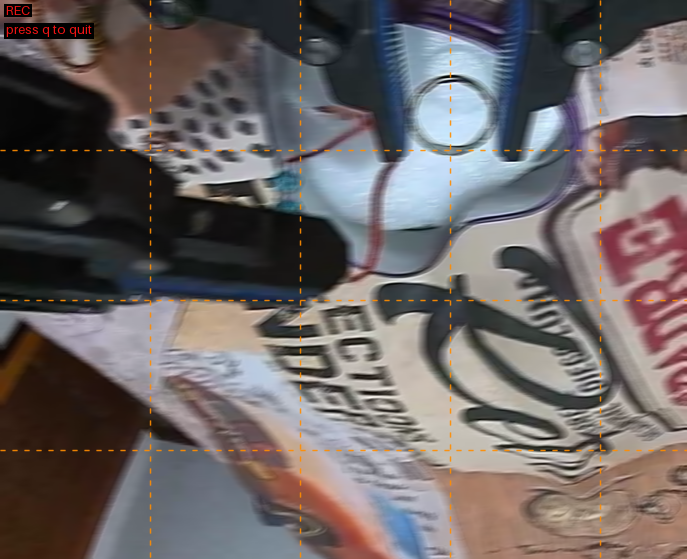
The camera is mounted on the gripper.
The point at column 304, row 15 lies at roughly 7 centimeters from the camera.
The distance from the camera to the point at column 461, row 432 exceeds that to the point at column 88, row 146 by 22 centimeters.
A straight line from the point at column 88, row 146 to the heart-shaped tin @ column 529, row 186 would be 12 centimeters long.
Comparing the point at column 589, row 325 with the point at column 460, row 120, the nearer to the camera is the point at column 460, row 120.
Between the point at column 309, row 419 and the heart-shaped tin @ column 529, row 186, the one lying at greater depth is the point at column 309, row 419.
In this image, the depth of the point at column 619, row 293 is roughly 18 centimeters.
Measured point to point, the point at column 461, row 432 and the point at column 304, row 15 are 26 centimeters apart.
